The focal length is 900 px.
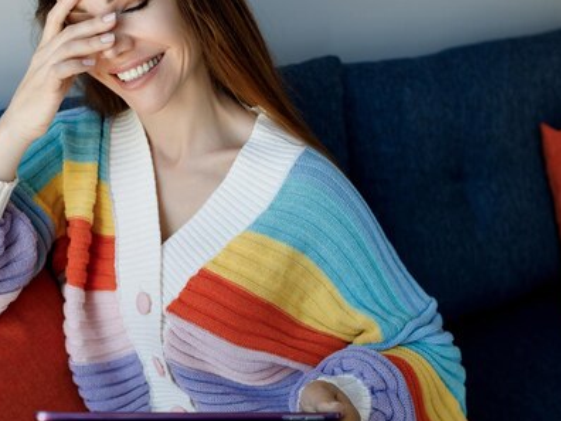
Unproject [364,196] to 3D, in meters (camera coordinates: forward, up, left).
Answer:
(1.76, 0.03, -0.16)

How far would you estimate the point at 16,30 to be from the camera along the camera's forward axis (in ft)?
5.15

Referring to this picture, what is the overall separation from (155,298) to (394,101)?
2.55 ft

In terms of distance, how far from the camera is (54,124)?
4.24 ft

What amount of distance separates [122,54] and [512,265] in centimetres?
110

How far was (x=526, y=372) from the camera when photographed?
1774 mm

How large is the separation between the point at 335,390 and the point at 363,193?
2.63ft

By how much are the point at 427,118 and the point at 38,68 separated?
90cm

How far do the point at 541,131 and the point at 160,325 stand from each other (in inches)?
42.8

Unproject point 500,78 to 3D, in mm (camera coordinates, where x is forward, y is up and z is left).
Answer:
(1910, 277, -461)

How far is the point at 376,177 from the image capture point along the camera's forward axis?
1770mm

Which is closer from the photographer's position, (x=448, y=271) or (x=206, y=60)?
(x=206, y=60)

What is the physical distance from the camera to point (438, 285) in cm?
182

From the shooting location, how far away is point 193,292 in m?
1.16

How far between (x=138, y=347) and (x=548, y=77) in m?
1.18

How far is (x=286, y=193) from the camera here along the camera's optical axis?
3.96ft

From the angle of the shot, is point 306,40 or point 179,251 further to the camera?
point 306,40

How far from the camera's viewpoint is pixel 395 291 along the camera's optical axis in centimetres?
119

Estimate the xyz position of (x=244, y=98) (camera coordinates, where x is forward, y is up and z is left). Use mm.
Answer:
(1291, 161, 52)

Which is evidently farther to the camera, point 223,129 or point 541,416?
point 541,416

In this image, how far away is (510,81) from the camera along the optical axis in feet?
6.30
